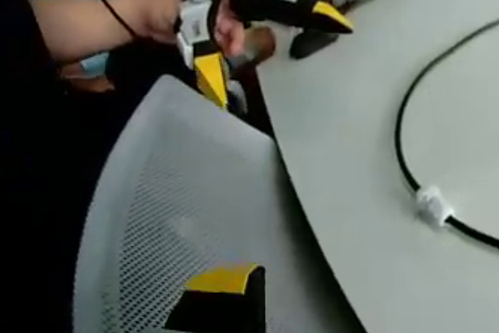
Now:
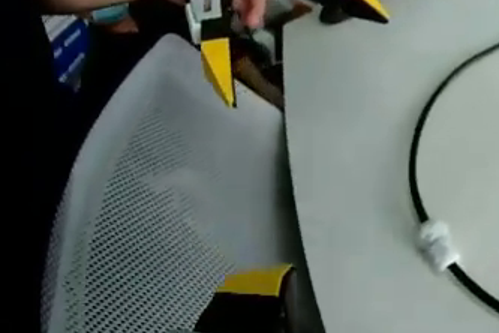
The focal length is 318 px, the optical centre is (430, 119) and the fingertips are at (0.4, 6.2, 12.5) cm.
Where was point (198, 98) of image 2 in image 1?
[196, 130]
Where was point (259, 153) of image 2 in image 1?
[258, 174]
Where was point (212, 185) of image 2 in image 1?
[221, 203]
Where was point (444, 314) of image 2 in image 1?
[450, 260]
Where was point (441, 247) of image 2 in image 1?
[436, 205]
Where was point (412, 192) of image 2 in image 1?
[403, 169]
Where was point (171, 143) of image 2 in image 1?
[179, 173]
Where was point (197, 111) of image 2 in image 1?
[196, 141]
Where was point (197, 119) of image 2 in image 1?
[197, 147]
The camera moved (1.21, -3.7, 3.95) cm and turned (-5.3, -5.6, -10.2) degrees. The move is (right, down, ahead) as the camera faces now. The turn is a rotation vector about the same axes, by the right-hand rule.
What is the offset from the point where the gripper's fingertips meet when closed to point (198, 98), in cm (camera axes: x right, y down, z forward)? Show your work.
Same point in image 1: (196, 130)
Lens distortion: large, but it has little effect on this depth
With the camera's turn undone = (196, 130) rotated by (5.3, 5.6, 10.2) degrees = (243, 64)
Disparity in x = 243 − 198 = 45 px
Pixels from centre = 243 − 430 = -187 px
Depth = (focal length × move right − pixels from centre × move ahead) ÷ disparity = (318 × 1.21 − (-187) × 3.95) ÷ 45 = (384.78 − (-738.65)) ÷ 45 = 1123.43 ÷ 45 = 25.0 cm
Right of the camera ≈ -22.7 cm
Down from the camera ≈ -2.1 cm
From the fingertips = (right, down, depth) − fingertips = (-22.7, -2.1, 25.0) − (0.4, 6.2, 12.5) = (-23.1, -8.3, 12.5) cm
Between the fingers? no
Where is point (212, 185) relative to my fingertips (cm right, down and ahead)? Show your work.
Same point in image 1: (221, 203)
Lens distortion: too large to triangulate
Estimated depth ≈ 21.7 cm
Right of the camera ≈ -18.3 cm
Down from the camera ≈ 5.5 cm
From the fingertips = (right, down, depth) − fingertips = (-18.3, 5.5, 21.7) − (0.4, 6.2, 12.5) = (-18.7, -0.7, 9.2) cm
Between the fingers? no
